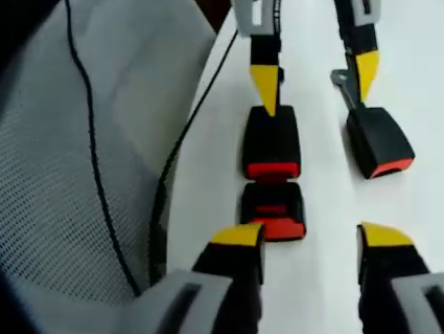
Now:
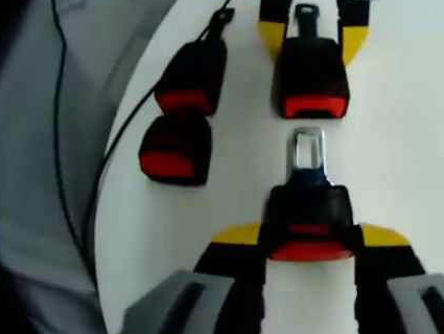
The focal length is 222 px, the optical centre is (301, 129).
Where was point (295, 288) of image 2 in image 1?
hidden
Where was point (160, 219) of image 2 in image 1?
hidden
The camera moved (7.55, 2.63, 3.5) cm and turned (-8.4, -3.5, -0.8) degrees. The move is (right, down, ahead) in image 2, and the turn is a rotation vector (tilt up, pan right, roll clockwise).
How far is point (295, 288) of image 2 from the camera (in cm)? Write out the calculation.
Same point in image 1: hidden, so can't triangulate
Depth: about 11.5 cm
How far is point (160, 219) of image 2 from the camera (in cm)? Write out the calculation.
Same point in image 1: hidden, so can't triangulate
Depth: about 13.0 cm
